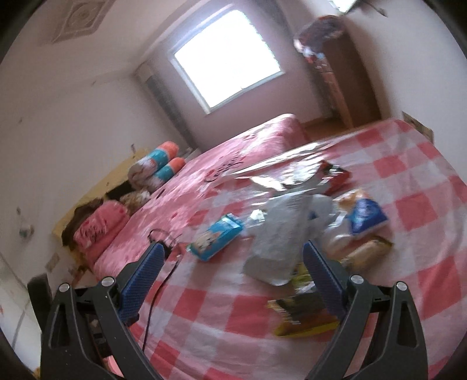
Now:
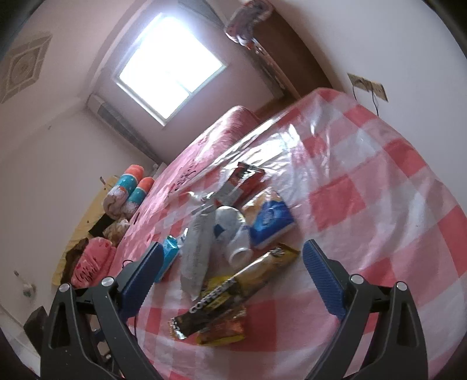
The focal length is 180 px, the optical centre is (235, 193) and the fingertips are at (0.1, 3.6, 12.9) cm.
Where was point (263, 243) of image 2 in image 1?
[361, 234]
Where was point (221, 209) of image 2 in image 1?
[317, 196]
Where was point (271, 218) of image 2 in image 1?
[370, 213]
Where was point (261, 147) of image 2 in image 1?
[340, 153]
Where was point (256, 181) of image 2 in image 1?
[344, 181]
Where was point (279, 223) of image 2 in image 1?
[377, 218]
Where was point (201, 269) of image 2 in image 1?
[296, 250]
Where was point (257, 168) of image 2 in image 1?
[342, 169]
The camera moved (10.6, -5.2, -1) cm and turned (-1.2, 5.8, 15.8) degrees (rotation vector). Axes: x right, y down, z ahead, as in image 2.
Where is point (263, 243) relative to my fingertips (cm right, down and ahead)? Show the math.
Match in image 1: (361, 234)
Lens distortion: too large to triangulate
Estimated depth ≈ 19.4 cm
Right of the camera ≈ 3.2 cm
Down from the camera ≈ 5.6 cm
From the fingertips = (right, down, depth) − fingertips = (3.2, 5.6, 19.4) − (0.1, 3.6, 12.9) = (3.1, 2.0, 6.5) cm
Between the fingers? no
